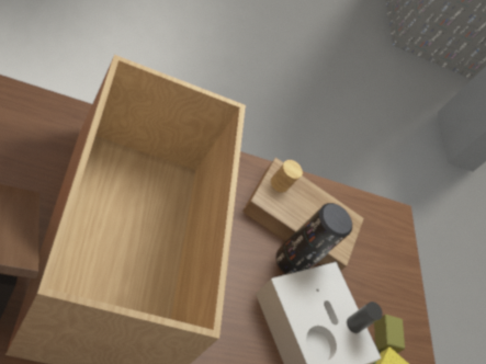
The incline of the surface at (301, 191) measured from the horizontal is 0 degrees.
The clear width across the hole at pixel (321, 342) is 5 cm.
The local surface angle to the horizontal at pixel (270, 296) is 90 degrees.
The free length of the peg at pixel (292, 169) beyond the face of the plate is 4 cm.
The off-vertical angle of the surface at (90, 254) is 90 degrees.
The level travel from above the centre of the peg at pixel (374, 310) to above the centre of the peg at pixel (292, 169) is 24 cm.
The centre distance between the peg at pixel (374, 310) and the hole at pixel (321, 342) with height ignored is 6 cm.
